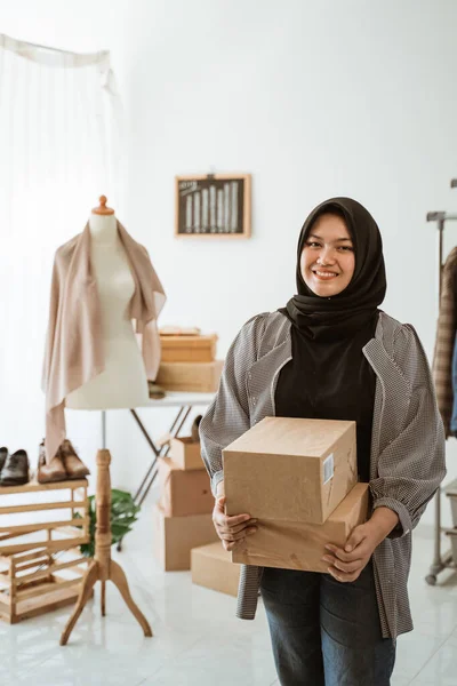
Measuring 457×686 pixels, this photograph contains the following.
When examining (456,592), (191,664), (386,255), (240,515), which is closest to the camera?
(240,515)

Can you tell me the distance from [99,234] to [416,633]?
189 centimetres

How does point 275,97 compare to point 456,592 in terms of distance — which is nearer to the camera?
point 456,592

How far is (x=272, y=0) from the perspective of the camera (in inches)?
177

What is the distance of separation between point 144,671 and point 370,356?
1633 millimetres

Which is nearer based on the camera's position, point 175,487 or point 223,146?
point 175,487

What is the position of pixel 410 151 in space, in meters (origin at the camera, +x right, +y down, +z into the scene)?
(0.96, -1.01, 4.26)

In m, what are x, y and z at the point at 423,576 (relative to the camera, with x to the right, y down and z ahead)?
(0.87, 1.04, 3.60)

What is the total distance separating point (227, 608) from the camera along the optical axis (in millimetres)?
3219

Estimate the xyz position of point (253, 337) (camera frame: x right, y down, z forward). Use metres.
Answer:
(0.05, -0.01, 1.72)

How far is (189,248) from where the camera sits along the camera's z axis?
4789 millimetres

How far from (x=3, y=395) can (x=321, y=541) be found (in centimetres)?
324

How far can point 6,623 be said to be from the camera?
3.06 m

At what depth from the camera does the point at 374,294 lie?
167 centimetres

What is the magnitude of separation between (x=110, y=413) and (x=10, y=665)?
2.37 meters

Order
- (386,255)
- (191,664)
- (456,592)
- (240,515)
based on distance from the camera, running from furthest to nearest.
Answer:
(386,255)
(456,592)
(191,664)
(240,515)

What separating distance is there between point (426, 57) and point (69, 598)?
3.16m

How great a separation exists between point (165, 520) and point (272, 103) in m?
2.38

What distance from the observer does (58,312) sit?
3002mm

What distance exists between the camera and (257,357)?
170 cm

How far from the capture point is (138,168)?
485cm

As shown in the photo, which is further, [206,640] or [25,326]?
[25,326]

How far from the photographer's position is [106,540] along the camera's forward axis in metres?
3.00
